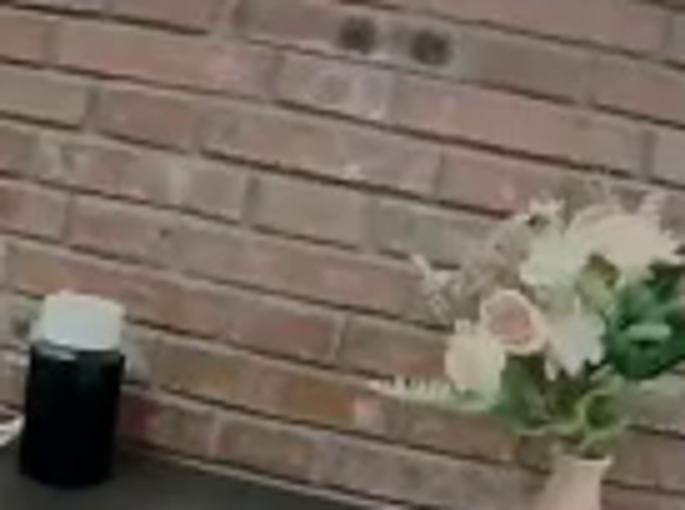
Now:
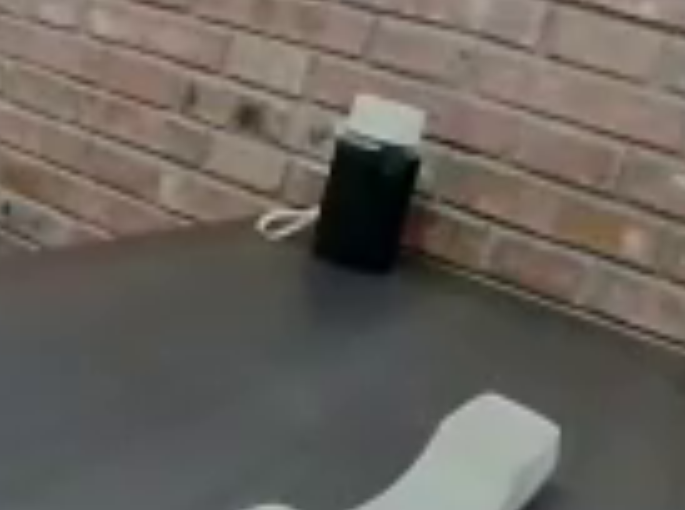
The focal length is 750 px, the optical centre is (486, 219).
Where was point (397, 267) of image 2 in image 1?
[115, 474]
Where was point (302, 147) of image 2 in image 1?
[7, 341]
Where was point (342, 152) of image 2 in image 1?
[36, 360]
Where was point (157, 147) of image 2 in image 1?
out of view
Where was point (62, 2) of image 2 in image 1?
out of view
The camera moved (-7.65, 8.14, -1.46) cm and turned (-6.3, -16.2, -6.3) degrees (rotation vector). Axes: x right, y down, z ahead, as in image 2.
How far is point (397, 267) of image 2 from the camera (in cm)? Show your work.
Match in image 1: (115, 474)
Lens distortion: too large to triangulate
Depth ~ 74.0 cm
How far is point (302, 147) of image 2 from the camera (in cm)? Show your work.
Match in image 1: (7, 341)
Lens distortion: too large to triangulate
Depth ~ 83.7 cm
